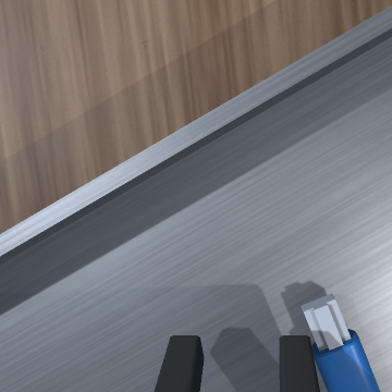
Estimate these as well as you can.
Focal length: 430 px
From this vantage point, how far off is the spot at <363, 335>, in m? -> 0.149 m.
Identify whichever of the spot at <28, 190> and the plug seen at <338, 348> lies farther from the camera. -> The spot at <28, 190> is farther.
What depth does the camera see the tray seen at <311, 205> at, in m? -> The depth is 0.147 m.
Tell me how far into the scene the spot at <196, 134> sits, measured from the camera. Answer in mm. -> The camera is 125 mm from the spot at <196, 134>.
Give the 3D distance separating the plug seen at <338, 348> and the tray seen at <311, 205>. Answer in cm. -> They're about 4.9 cm apart.
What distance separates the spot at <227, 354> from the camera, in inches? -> The spot at <227, 354> sits about 6.1 in away.
